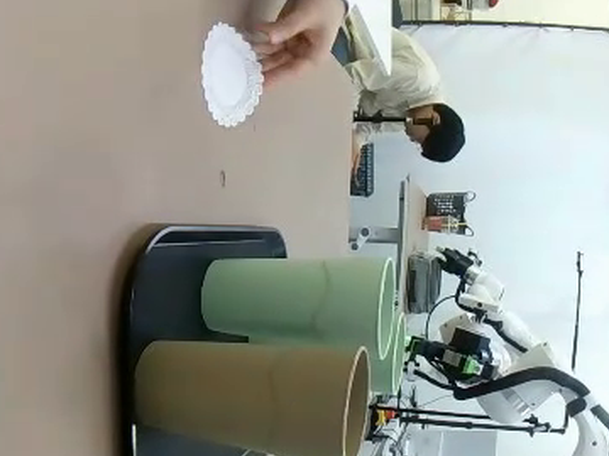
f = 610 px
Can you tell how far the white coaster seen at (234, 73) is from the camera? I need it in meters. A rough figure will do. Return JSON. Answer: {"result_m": 0.57}
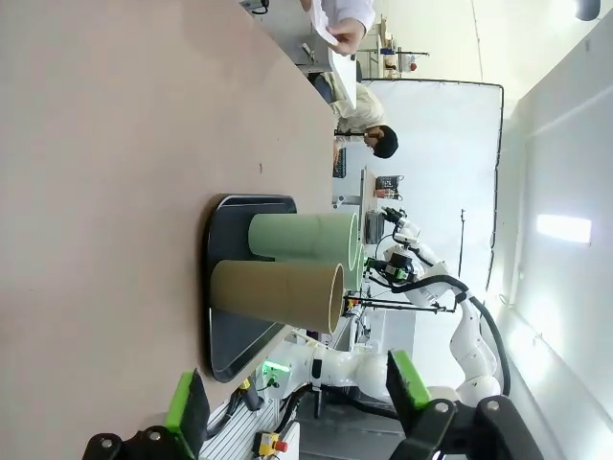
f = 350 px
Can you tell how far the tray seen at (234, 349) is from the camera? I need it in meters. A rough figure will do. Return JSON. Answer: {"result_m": 0.50}
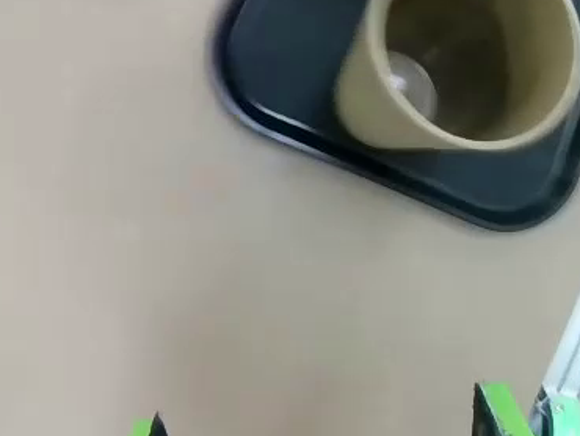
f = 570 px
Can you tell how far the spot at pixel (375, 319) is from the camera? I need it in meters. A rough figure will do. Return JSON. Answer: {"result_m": 0.36}
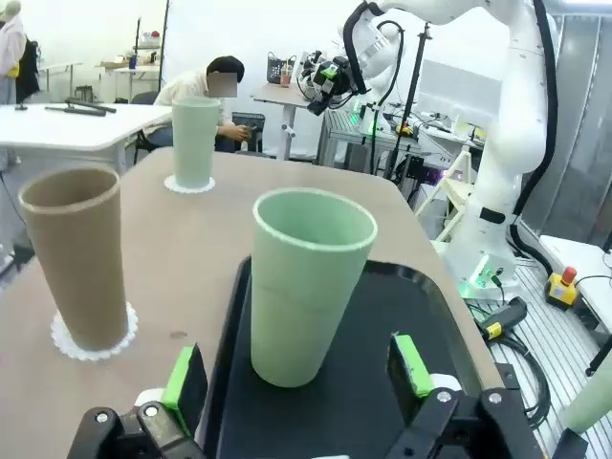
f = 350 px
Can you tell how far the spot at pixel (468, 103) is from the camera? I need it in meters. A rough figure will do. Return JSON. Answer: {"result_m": 1.97}
